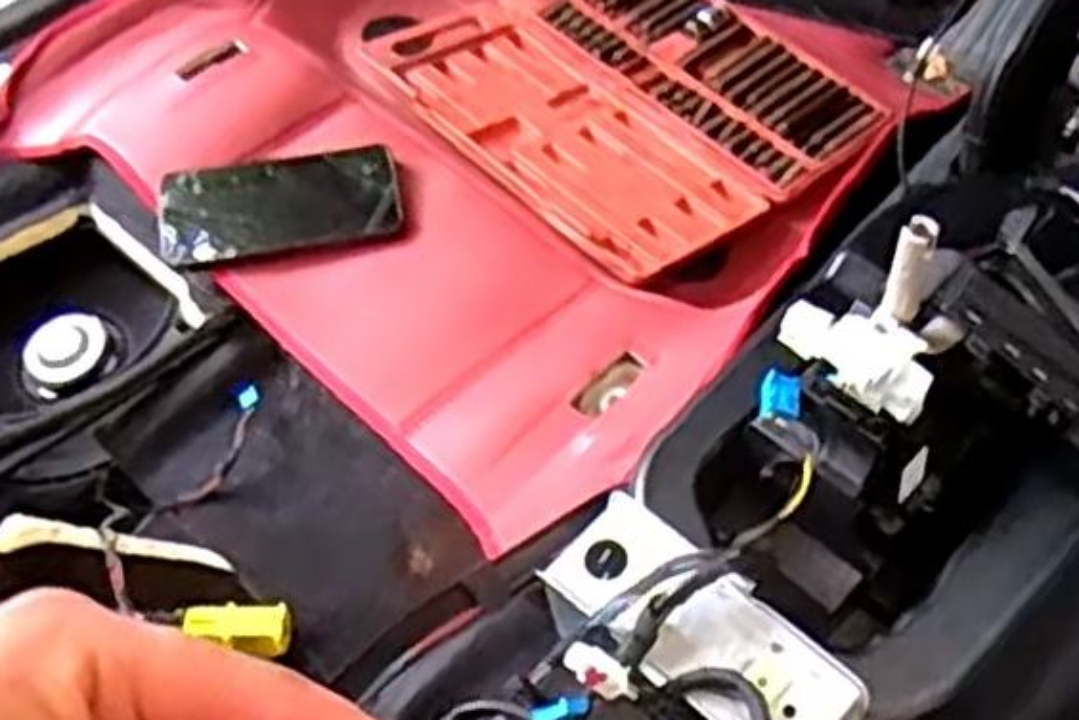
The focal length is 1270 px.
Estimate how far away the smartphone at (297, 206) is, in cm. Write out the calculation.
Edge pixels: (158, 224), (402, 191)
True size across the line of sight ≈ 16.8 cm
Size in pixels = sqrt((402 - 158)^2 + (224 - 191)^2) = 246 px
Depth = focal length * true size / size in pixels = 1270 * 16.8 / 246 = 86.7 cm
